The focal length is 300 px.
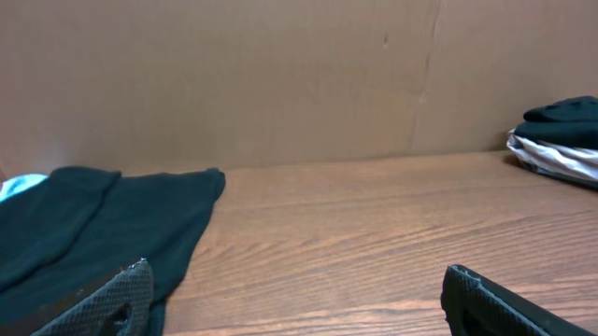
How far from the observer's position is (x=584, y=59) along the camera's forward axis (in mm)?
665

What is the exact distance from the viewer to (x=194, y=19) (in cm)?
48.2

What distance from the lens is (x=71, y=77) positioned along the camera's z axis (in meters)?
0.495

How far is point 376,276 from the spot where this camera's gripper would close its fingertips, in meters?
0.287

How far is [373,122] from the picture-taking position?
636mm

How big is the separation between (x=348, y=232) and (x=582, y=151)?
46.2 cm

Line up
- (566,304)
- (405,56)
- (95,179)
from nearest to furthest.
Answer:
(566,304)
(95,179)
(405,56)

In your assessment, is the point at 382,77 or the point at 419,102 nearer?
the point at 382,77

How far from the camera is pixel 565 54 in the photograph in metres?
0.651

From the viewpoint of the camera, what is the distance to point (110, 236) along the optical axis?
0.393m

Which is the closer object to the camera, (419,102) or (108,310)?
(108,310)

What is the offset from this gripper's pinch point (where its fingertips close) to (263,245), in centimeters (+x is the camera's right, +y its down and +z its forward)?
(-4.7, 6.8, 30.8)

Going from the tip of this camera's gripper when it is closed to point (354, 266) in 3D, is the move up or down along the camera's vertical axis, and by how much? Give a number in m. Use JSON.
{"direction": "down", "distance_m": 0.085}

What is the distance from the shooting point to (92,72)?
19.49 inches

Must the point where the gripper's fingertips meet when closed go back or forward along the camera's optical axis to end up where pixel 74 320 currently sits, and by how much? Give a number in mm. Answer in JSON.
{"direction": "back", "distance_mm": 32}

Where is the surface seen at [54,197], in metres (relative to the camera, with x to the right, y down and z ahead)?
(-0.381, 0.044, 0.465)

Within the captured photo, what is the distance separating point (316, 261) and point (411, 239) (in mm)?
140

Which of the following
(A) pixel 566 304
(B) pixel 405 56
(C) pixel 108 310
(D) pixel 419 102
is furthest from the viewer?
(D) pixel 419 102

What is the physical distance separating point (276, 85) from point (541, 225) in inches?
18.93

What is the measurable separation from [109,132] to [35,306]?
0.342 meters

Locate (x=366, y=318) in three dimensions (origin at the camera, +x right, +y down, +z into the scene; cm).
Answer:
(6.6, 14.9, 30.1)

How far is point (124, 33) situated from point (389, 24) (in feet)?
1.462

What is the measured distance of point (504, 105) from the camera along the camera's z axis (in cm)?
68.1

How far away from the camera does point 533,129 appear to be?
23.42 inches

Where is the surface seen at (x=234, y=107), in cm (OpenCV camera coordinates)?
(-12.3, -11.4, 56.5)

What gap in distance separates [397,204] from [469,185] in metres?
0.169

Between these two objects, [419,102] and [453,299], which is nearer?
[453,299]
